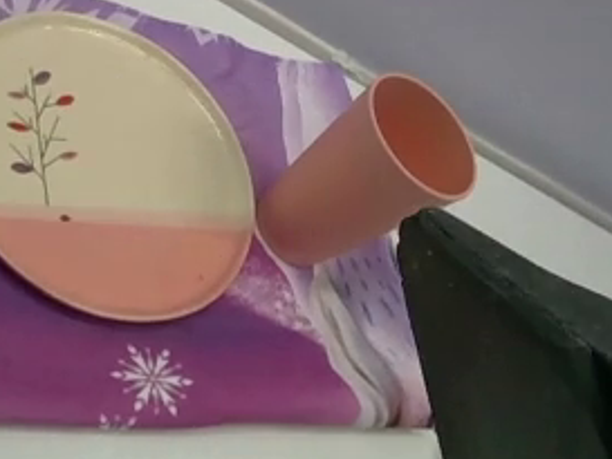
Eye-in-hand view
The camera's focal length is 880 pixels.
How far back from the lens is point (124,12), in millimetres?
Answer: 581 mm
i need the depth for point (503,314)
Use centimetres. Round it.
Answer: 11 cm
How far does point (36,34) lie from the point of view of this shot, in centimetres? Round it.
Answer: 52 cm
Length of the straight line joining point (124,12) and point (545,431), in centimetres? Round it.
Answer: 53 cm
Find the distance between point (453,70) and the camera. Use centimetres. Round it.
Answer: 79 cm
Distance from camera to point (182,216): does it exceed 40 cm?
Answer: Yes
